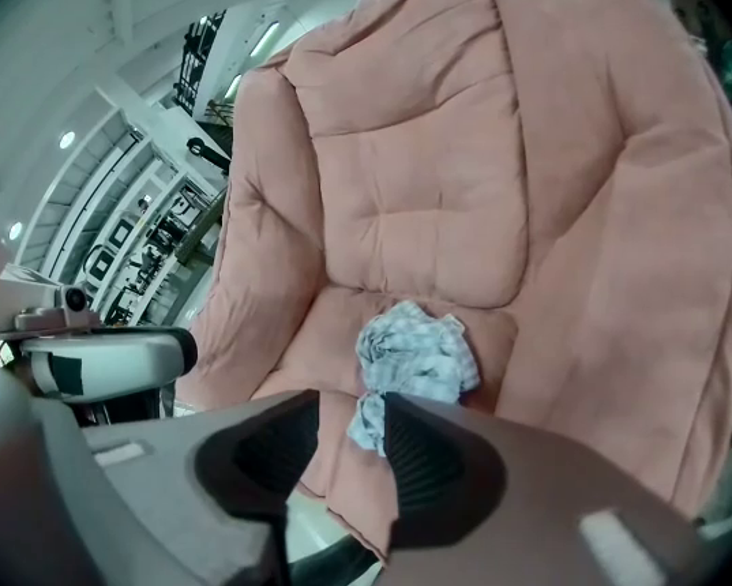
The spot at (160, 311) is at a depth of 1.817m.
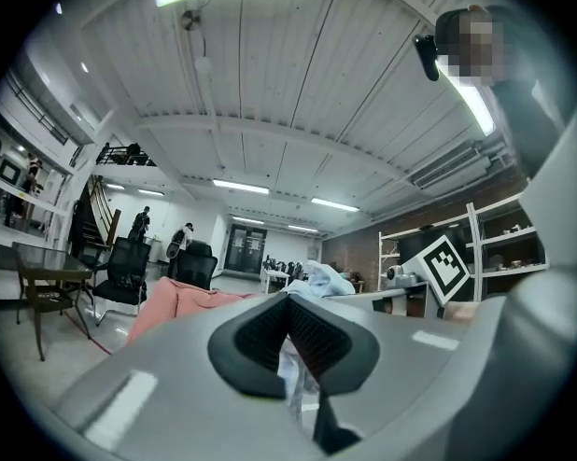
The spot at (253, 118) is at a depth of 1.705m.
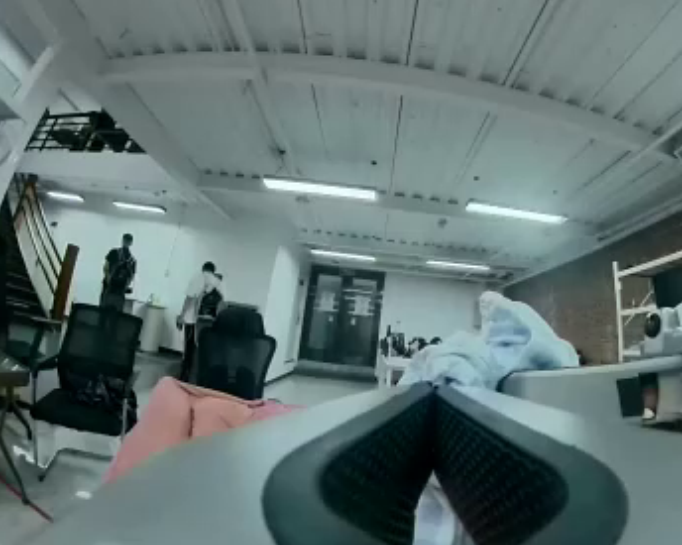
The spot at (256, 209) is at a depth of 5.175m.
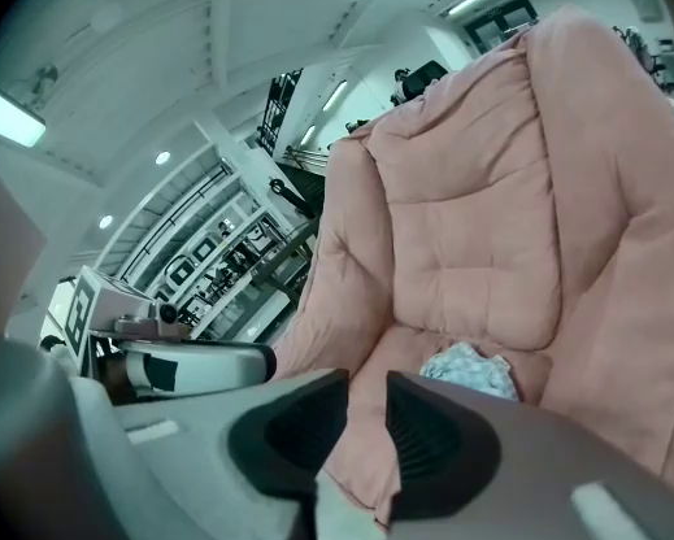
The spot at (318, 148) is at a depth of 4.737m.
